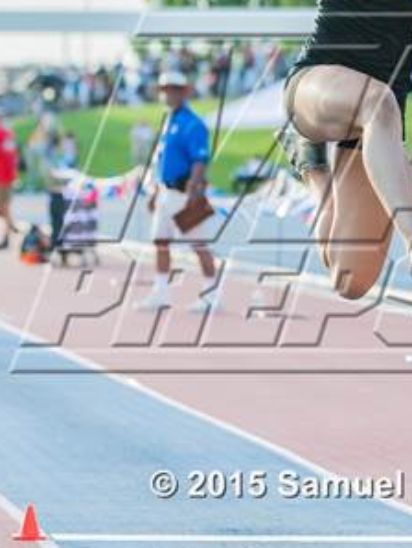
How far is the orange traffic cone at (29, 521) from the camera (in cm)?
1069.5
